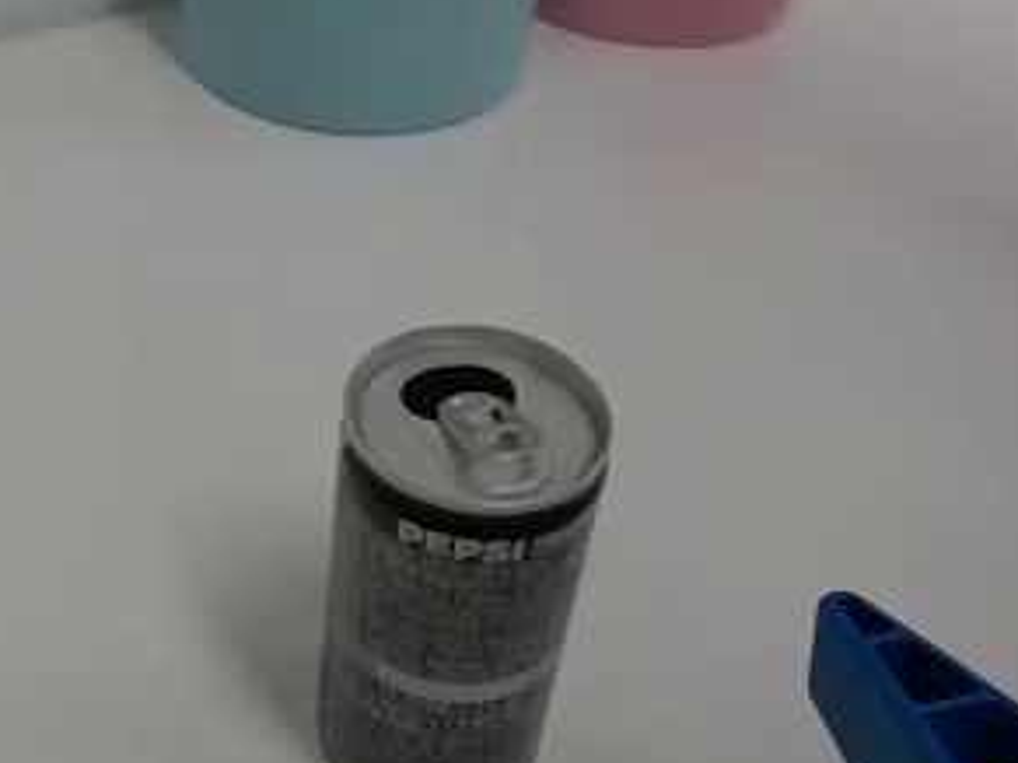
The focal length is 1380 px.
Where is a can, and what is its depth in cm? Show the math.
Pixel: (467, 575)
Endpoints: (330, 563), (577, 587)
Apparent size = √((577 - 330)² + (587 - 563)²) = 248 px
Real size ≈ 5.0 cm
Depth = focal length × real size / apparent size = 1380 × 5.0 / 248 = 27.8 cm
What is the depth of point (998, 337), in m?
0.454
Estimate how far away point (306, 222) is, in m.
0.501
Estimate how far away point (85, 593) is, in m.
0.357
